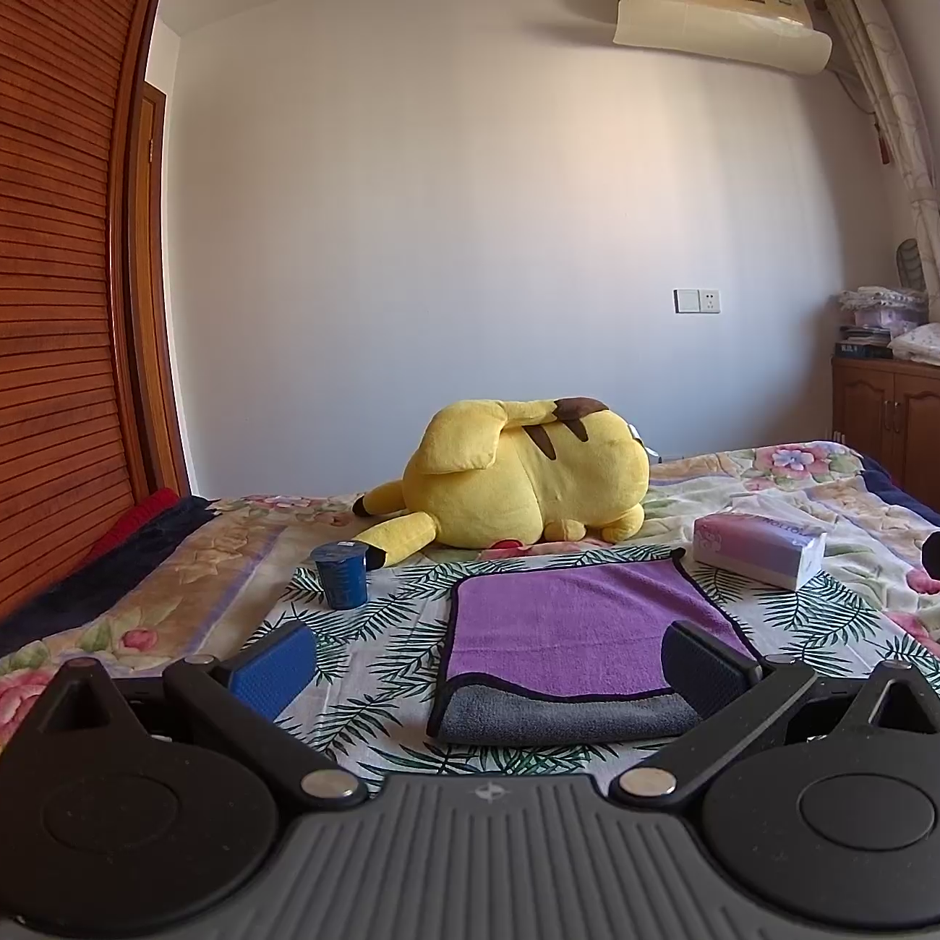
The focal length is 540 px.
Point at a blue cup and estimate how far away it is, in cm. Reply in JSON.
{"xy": [340, 562], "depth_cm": 59.0}
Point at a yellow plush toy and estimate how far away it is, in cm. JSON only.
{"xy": [493, 471], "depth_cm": 79.4}
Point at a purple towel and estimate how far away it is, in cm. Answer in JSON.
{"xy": [541, 644], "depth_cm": 49.9}
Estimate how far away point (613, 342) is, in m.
1.771
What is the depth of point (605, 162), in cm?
159.2
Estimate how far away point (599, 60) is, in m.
1.465
